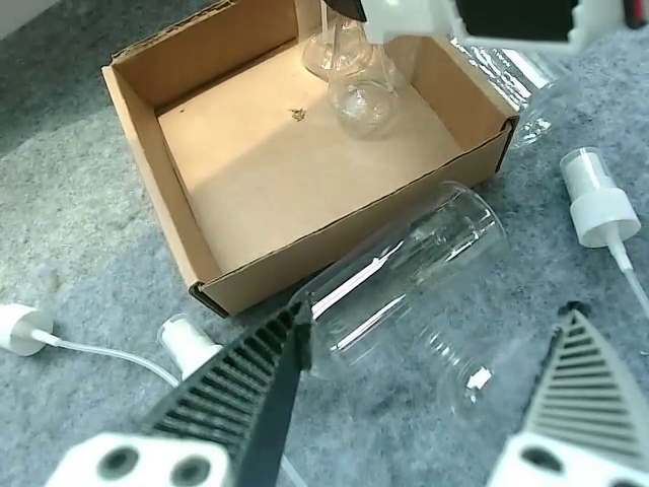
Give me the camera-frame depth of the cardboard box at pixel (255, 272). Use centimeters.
19.2 centimeters

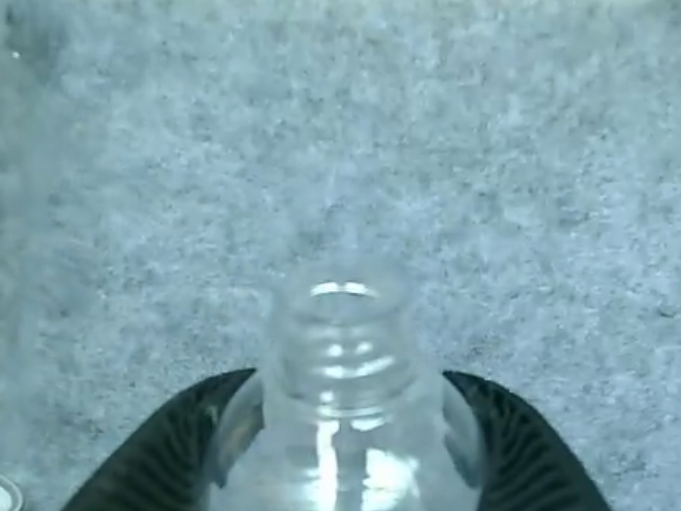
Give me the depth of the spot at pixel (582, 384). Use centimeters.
19.5 centimeters

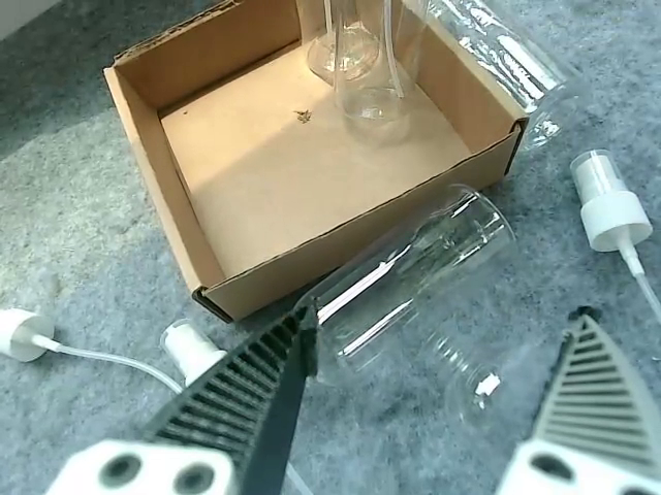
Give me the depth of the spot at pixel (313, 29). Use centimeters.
27.5 centimeters

